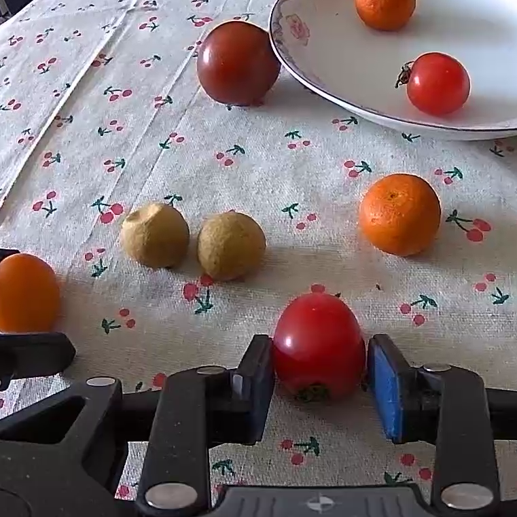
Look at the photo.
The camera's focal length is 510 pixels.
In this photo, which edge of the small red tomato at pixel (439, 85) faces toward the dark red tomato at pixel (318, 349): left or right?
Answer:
left
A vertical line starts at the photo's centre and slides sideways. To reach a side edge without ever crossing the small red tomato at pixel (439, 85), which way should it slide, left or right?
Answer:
left
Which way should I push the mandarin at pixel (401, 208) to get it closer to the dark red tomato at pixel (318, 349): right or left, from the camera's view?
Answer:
left
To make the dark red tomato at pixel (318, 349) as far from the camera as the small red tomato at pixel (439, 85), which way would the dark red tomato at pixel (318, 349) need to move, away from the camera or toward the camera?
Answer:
away from the camera
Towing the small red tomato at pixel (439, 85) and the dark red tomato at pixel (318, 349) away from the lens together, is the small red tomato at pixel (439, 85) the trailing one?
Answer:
no
